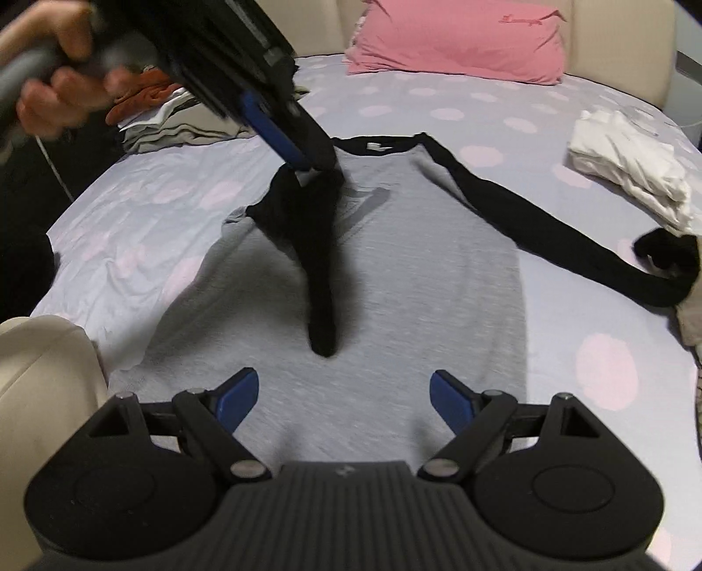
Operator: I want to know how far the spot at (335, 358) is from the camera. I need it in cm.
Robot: 26.4 centimetres
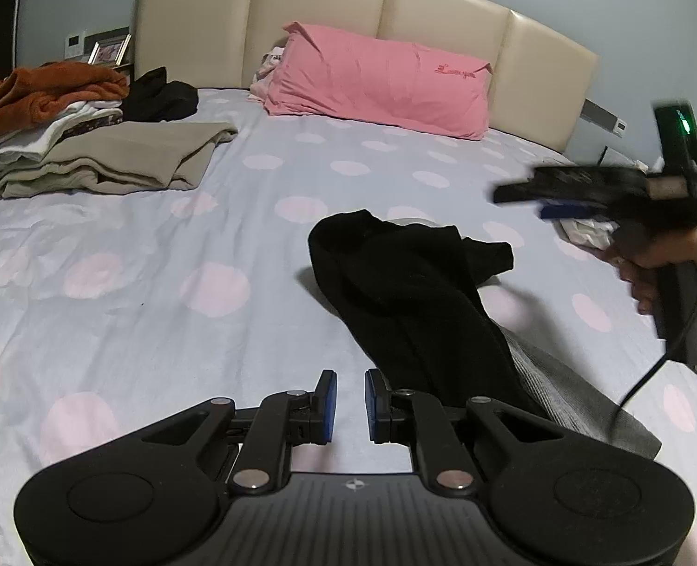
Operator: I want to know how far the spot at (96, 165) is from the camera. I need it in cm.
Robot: 39.5 centimetres
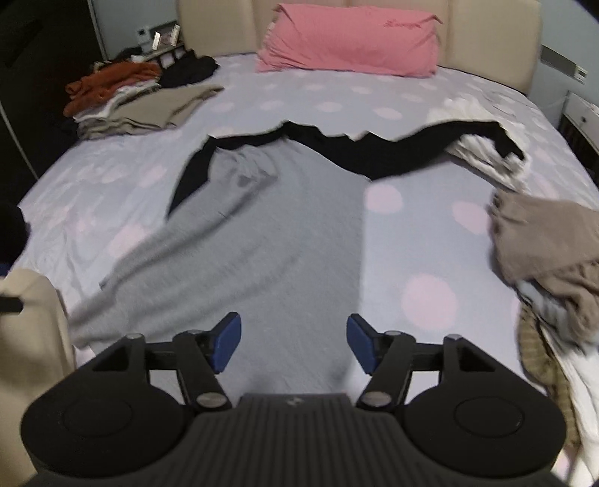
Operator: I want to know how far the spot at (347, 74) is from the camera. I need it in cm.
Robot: 82.6 centimetres
